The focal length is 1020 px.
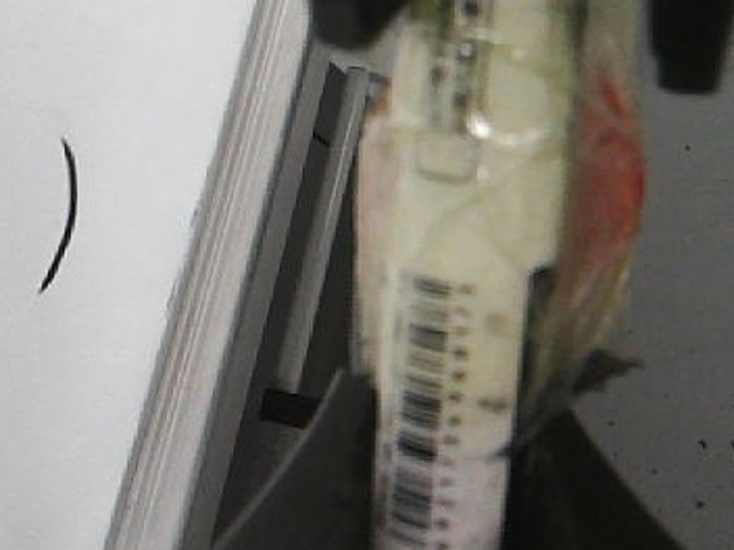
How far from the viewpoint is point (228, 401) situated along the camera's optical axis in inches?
12.18

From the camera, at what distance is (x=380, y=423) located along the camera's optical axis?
0.096 meters

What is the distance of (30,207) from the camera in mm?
270

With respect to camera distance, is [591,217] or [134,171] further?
[134,171]

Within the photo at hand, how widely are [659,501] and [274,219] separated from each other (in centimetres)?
80.8

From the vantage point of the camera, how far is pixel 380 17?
0.083 m

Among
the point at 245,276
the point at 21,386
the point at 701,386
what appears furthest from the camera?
the point at 701,386

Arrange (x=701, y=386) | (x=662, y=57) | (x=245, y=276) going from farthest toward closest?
(x=701, y=386) → (x=245, y=276) → (x=662, y=57)

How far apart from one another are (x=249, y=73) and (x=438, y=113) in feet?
0.744

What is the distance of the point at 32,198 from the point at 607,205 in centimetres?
20.4

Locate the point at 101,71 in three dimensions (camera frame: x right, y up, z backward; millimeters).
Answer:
(-71, 55, -278)

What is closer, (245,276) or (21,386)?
(21,386)

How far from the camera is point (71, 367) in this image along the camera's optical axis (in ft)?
0.909

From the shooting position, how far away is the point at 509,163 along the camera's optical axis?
82mm

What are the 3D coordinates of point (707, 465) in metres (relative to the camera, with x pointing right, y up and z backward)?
(0.332, -0.185, -1.011)

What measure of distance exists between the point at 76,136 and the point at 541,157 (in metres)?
0.215

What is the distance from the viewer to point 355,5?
80 mm

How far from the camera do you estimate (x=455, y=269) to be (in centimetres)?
8.5

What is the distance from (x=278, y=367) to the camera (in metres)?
0.403

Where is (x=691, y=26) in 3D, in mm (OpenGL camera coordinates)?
(24, 19, -74)

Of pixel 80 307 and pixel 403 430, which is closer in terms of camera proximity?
pixel 403 430

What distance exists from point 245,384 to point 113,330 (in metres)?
0.081

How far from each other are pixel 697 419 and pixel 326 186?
72.3cm
